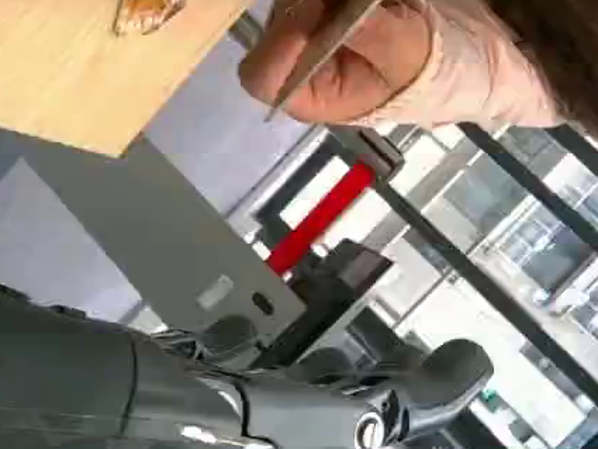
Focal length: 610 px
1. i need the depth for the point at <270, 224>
371.9cm.
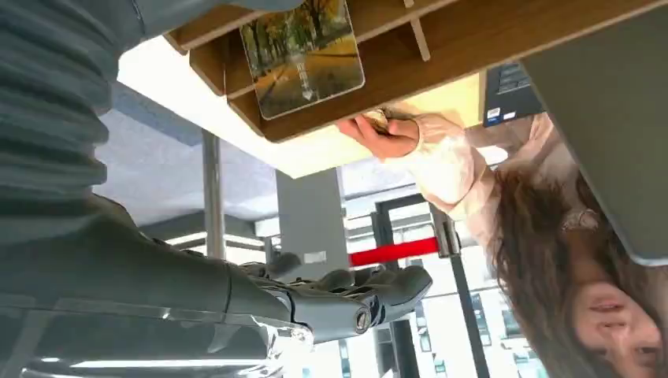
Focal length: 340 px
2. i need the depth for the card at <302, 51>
15.4cm.
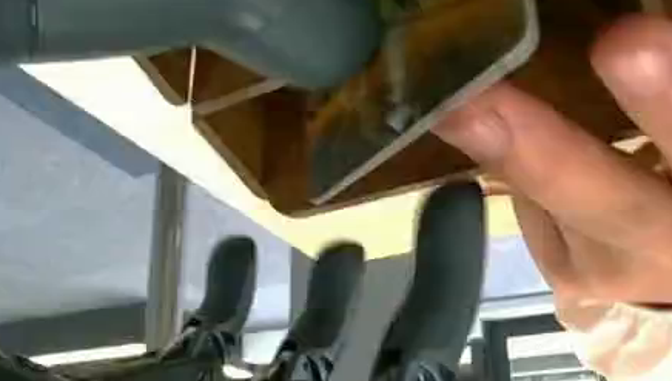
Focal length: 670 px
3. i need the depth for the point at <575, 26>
15.4cm.
